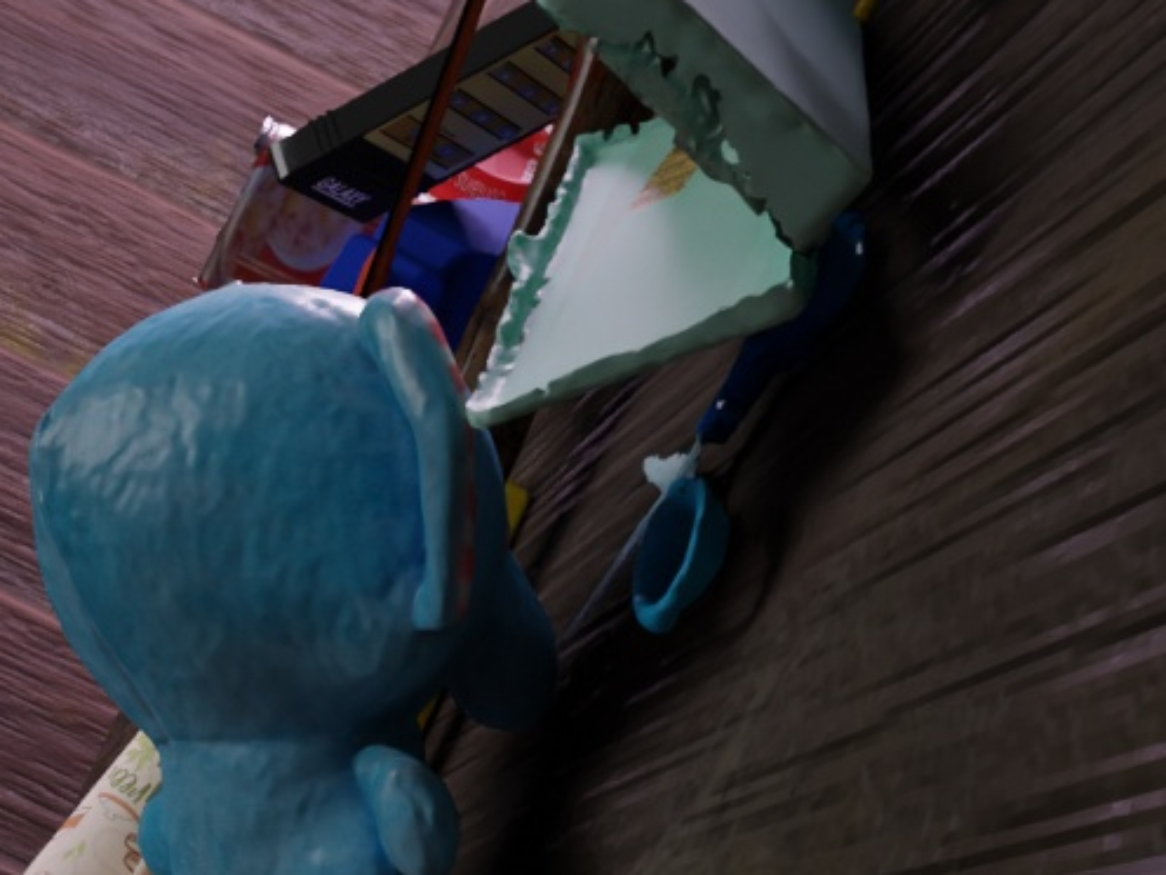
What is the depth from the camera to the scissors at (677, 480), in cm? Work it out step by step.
Edges: (843, 214), (642, 628)
Actual span across the view ≈ 9.6 cm
Span in pixels = √((843 - 642)² + (628 - 214)²) = 460 px
Focal length ≈ 2160 px
Distance = focal length · actual span / span in pixels = 2160 · 9.6 / 460 = 45.1 cm
